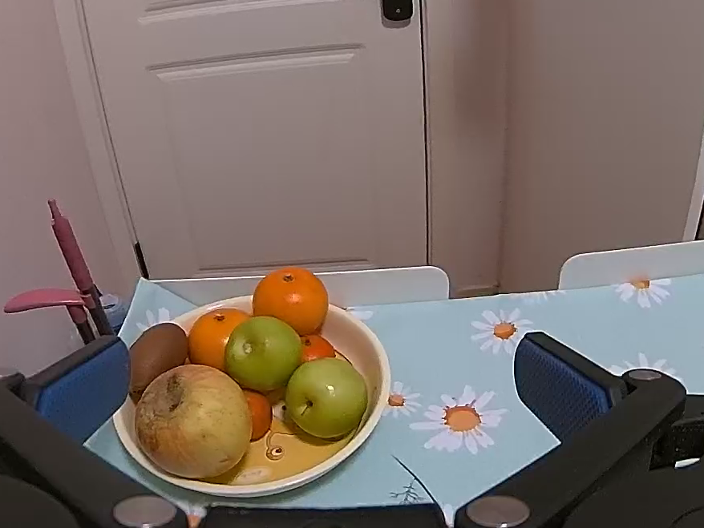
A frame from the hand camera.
> Would the green apple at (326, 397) be narrow enough for fingers opened to 23 millimetres?
no
> right or left: where does the green apple have to go to get to the small orange at (206, 342)?
left
> To get the small orange at (206, 342) to the white fruit bowl at (290, 450), which way does it have to go in the frame: down or up?
down
> The location of the white fruit bowl at (290, 450): how do I move the green apple at (326, 397) there, using the camera's left/right, up/down and forward/back? Roughly is fine.
25 millimetres left, 45 millimetres down and 14 millimetres forward
